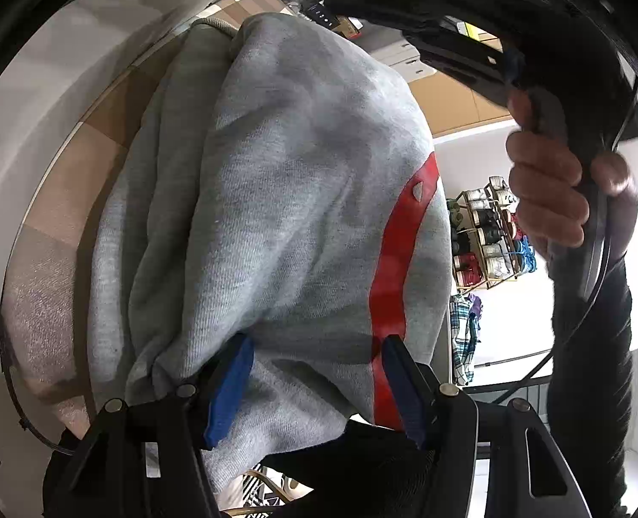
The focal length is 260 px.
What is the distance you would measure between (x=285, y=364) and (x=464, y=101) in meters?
2.299

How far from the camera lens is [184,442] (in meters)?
0.051

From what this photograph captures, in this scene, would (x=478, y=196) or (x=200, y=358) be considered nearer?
(x=200, y=358)

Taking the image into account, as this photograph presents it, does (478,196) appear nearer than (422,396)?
No

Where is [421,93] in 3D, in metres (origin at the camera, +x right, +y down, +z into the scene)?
(0.781, -1.281, 1.610)

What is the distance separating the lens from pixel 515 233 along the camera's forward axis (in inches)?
47.75

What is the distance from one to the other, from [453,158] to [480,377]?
1.693 metres

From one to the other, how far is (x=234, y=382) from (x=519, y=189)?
161 mm

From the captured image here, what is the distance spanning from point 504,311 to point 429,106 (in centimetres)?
161.5

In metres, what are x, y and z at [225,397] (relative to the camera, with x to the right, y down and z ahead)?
(-0.031, 0.045, 0.073)

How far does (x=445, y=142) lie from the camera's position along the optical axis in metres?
1.987

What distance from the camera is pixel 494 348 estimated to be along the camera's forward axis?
1266 millimetres

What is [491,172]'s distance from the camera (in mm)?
1642

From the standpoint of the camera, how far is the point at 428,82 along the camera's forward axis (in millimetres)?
1504

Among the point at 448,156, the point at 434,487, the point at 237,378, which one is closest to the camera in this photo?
the point at 434,487

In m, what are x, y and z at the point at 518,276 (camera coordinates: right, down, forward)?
(1.262, 0.090, 1.304)

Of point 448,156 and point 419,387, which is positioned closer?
point 419,387

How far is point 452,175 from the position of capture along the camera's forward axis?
184.9 centimetres

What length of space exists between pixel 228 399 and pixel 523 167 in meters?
0.170

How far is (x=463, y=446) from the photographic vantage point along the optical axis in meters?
0.048

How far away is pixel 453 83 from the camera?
1.459 m

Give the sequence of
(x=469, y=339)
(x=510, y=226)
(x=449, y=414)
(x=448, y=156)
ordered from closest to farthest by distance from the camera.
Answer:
1. (x=449, y=414)
2. (x=469, y=339)
3. (x=510, y=226)
4. (x=448, y=156)

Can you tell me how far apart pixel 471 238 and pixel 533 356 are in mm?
842
